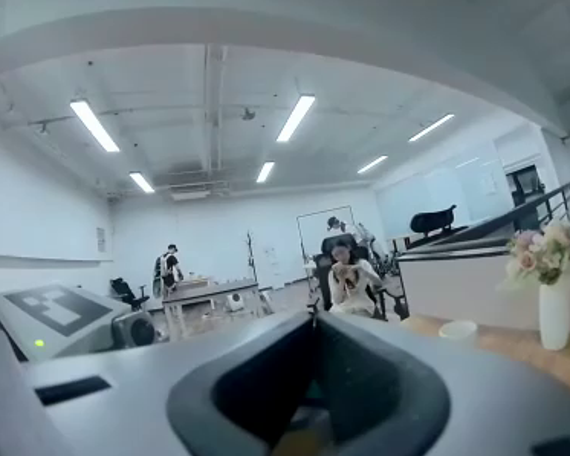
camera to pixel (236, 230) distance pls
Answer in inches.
~223.9 inches.
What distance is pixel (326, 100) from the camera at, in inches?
~135.5 inches.
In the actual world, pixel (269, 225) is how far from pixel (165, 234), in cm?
~255.4 centimeters.
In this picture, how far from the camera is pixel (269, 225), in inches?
~225.9 inches.
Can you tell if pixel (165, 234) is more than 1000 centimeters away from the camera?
Nope.
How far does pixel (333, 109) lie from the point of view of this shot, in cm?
~362.5 centimeters.
